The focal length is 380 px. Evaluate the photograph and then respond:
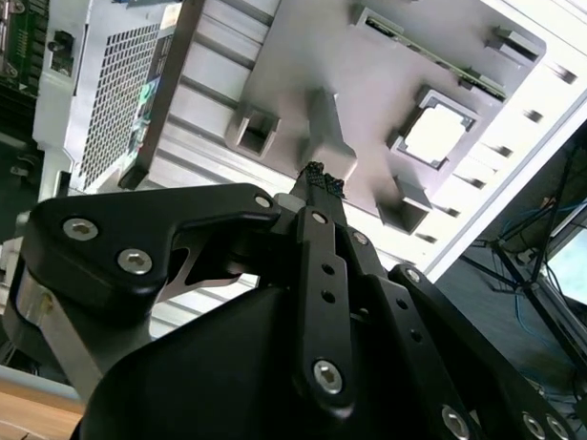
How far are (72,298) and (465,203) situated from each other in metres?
0.406

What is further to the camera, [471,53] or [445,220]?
[445,220]

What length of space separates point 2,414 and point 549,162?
5.554ft

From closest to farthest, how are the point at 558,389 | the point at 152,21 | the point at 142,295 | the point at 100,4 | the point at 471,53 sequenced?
1. the point at 142,295
2. the point at 100,4
3. the point at 152,21
4. the point at 471,53
5. the point at 558,389

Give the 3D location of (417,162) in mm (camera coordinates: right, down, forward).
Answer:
(118, -54, 361)

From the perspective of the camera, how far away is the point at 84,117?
0.208 meters

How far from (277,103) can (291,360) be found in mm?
311

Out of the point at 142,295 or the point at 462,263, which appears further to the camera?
the point at 462,263

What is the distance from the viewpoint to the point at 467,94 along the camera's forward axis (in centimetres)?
33.7

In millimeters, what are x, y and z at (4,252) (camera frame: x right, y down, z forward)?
(-188, 21, 240)

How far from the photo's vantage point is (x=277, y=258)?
0.115 meters

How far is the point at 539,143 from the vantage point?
370 mm

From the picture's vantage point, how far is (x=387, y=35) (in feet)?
0.966

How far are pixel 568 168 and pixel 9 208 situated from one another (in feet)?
4.857

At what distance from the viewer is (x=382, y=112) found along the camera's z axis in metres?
0.349

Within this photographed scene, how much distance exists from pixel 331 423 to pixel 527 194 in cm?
152.5

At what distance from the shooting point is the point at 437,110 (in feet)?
1.089

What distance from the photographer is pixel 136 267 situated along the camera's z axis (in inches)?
2.80

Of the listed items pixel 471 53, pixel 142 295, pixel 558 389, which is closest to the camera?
pixel 142 295

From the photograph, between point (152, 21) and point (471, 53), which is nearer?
point (152, 21)

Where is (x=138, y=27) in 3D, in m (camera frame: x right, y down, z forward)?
(-0.095, -0.119, 0.229)

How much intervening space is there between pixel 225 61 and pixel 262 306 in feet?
0.996

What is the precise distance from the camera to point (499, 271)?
137.4cm
